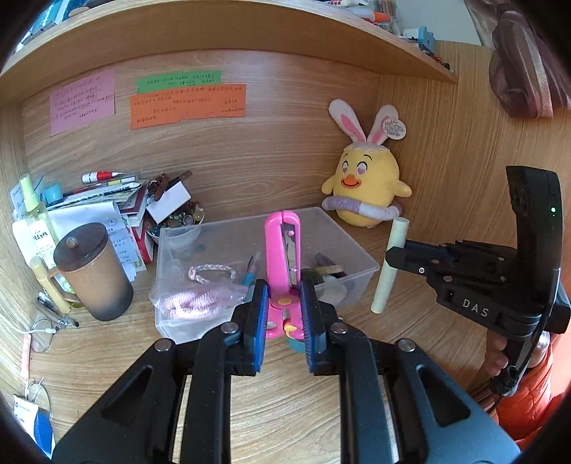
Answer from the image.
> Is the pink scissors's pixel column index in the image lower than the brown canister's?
no
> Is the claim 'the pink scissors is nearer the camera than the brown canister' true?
yes
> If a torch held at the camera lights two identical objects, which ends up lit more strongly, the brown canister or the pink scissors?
the pink scissors
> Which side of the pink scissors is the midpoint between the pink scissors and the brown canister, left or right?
left
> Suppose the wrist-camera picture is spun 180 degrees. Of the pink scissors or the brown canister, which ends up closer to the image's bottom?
the pink scissors
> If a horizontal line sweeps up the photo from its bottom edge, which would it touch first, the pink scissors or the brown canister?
the brown canister
